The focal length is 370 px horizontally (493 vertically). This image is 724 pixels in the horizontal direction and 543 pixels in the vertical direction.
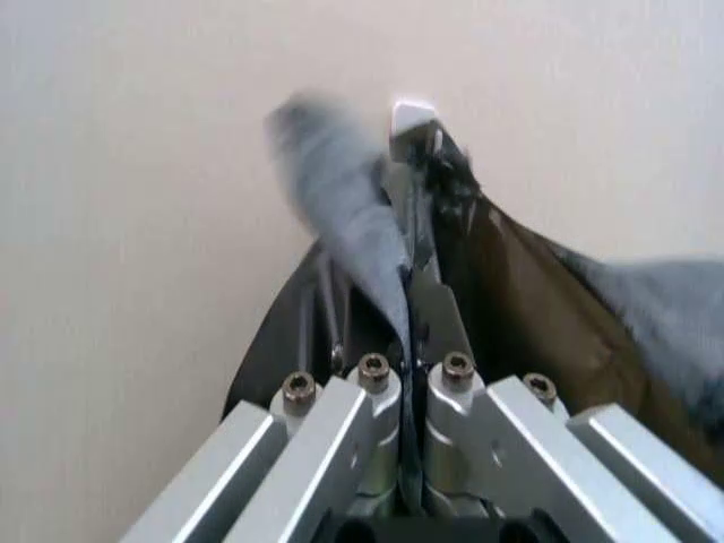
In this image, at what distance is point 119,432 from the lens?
0.866ft

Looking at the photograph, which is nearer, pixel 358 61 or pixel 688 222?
pixel 358 61

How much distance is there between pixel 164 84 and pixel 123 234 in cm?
8.7

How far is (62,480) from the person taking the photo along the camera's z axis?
252 mm

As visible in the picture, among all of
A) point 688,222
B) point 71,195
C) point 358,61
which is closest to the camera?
point 71,195

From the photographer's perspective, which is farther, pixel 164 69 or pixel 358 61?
pixel 358 61

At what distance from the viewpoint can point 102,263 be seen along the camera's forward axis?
0.834 ft

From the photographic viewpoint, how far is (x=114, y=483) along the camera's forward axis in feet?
0.868

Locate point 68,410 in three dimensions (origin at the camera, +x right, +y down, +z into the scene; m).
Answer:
(-0.202, 0.071, 0.251)

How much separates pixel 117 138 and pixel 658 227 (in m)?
0.634

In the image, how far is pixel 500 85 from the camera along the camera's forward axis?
0.384 metres

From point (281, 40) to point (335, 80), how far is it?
0.051 meters

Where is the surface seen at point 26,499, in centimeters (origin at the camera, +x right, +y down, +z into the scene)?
(-22.4, 11.4, 24.4)

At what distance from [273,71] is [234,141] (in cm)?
5.4

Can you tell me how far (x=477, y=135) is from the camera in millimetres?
384

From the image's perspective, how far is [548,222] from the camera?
0.430m

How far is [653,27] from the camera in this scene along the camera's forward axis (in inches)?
17.18

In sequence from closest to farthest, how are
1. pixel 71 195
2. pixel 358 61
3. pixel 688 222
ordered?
pixel 71 195
pixel 358 61
pixel 688 222

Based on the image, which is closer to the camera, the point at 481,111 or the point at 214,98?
the point at 214,98

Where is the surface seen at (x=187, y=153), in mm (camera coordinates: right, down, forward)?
(-129, -68, 273)

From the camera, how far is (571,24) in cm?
42.7

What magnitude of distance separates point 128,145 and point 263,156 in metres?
0.094

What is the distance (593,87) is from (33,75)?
51.5 centimetres
